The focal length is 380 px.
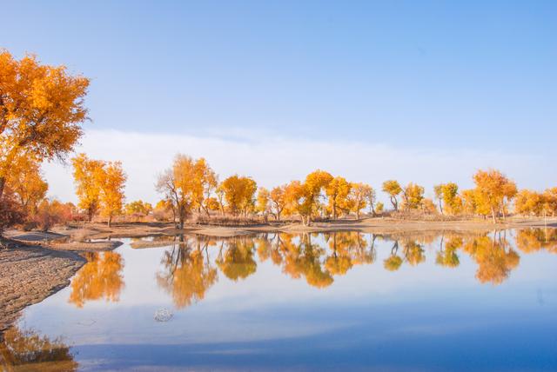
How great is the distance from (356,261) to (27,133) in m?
20.6

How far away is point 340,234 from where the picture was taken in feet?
191

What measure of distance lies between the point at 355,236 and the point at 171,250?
27.0 m

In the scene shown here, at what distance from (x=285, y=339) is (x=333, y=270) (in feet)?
41.0

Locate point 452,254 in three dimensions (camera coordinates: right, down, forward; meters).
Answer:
(12.84, 5.03, 28.22)

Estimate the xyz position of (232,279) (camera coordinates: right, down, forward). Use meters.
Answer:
(-2.26, 4.63, 18.95)

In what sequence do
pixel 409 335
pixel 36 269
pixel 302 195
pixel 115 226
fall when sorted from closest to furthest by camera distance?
pixel 409 335 < pixel 36 269 < pixel 115 226 < pixel 302 195

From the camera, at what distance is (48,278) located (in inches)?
663

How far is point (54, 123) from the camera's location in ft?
64.8

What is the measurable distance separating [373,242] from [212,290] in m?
28.2

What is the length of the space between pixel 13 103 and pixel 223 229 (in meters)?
44.6

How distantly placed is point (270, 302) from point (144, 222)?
58667 millimetres

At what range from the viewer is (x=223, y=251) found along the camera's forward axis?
32.8 m

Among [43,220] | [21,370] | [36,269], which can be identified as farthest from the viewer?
[43,220]

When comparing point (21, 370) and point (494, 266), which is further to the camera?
point (494, 266)

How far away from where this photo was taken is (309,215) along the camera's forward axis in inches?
2913

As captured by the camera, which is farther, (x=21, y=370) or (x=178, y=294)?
(x=178, y=294)

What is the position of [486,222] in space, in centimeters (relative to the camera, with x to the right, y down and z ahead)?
(4159, 721, 7650)

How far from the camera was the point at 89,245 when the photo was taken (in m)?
33.7

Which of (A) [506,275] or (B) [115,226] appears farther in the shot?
(B) [115,226]

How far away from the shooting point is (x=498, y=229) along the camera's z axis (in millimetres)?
64188

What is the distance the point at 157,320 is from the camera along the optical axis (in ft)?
37.0

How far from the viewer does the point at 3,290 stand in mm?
13531
